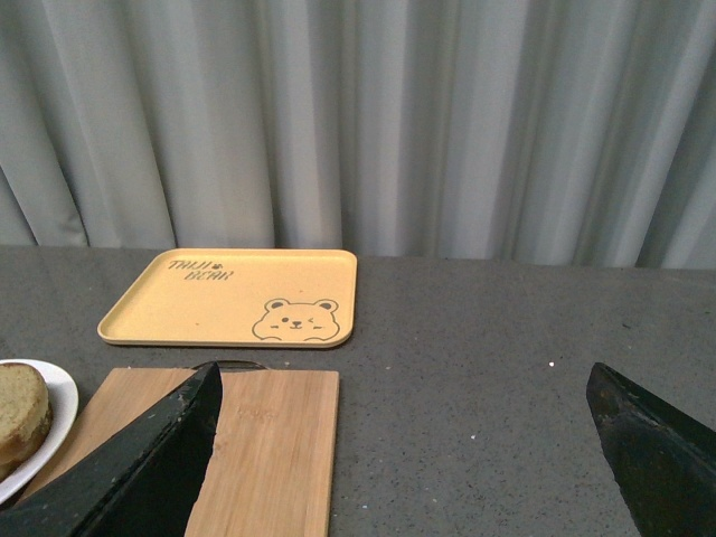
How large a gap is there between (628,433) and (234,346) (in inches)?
19.20

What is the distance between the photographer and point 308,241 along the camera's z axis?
727 mm

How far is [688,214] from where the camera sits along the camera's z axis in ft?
2.126

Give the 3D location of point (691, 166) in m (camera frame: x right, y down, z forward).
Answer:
(0.473, -0.153, 0.626)

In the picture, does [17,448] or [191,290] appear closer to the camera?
[17,448]

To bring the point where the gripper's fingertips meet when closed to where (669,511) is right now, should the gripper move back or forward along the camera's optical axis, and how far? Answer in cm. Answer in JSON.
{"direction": "back", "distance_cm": 2.4}

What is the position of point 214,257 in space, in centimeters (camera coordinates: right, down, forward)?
(-23.2, -2.6, 71.5)

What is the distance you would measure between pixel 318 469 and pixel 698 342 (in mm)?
481

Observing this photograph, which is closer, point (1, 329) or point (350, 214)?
point (1, 329)

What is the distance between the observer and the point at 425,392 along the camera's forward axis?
1.511ft

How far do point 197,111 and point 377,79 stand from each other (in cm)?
25.2

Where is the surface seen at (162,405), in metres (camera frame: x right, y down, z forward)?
(-0.036, 0.024, 0.082)

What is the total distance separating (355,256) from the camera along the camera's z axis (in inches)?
27.49

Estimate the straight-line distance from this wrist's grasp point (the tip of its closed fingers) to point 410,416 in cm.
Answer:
35.4

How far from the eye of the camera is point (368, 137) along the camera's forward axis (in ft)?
2.168

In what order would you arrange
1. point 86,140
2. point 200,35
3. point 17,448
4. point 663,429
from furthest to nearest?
point 86,140
point 200,35
point 17,448
point 663,429

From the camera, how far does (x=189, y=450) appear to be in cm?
8.3

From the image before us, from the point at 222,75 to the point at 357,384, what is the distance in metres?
0.435

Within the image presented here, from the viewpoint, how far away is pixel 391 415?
1.422ft

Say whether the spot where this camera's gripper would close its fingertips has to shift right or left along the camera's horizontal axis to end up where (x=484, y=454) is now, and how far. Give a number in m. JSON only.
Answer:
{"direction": "right", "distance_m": 0.105}

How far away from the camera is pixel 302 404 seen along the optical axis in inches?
16.62

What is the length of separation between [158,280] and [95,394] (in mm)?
244

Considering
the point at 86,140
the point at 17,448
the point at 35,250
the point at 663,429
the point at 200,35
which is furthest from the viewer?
the point at 35,250

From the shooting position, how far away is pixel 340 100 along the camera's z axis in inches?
25.23

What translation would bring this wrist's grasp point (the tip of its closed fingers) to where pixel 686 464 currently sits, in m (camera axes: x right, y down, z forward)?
(0.046, 0.009, -0.028)

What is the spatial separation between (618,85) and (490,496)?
21.10 inches

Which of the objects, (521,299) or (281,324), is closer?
(281,324)
